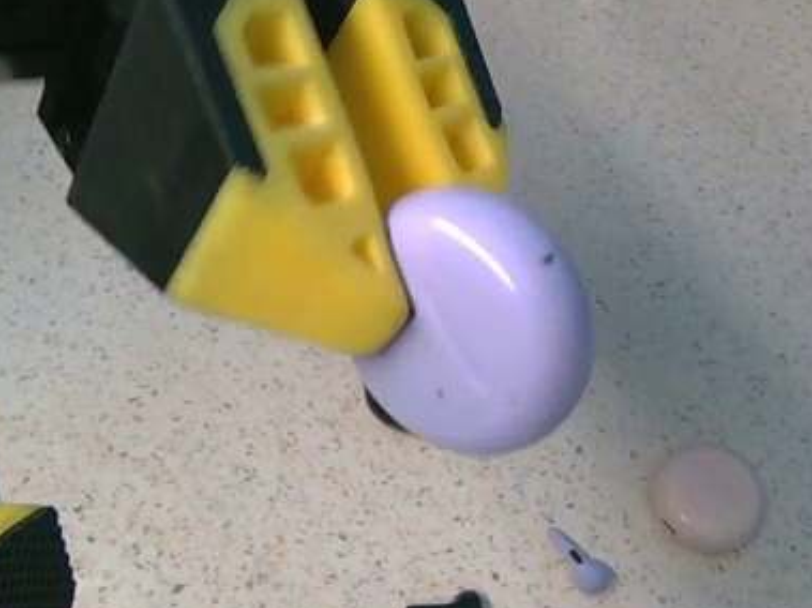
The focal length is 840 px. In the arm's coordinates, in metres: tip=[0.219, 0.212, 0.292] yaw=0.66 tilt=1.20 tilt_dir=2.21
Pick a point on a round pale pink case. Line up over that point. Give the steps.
Round pale pink case: pixel (708, 497)
Where the gripper would land: below the image
Error right in the image ≈ 0.121 m
Error up in the image ≈ 0.128 m
Image right, in the arm's axes = (cos(yaw), sin(yaw)) = (cos(0.66), sin(0.66)) = (0.790, 0.613)
Image up, in the arm's axes = (-sin(yaw), cos(yaw)) = (-0.613, 0.790)
Move = error right · image right + error up · image up = 0.121 · (0.790, 0.613) + 0.128 · (-0.613, 0.790) = (0.017, 0.175) m
Target = tip + move = (0.219, 0.212) + (0.017, 0.175) = (0.236, 0.387) m
Distance to move = √(0.017² + 0.175²) = 0.176 m
Lined up before moving (within 0.02 m)? 0.176 ≥ 0.02, so no
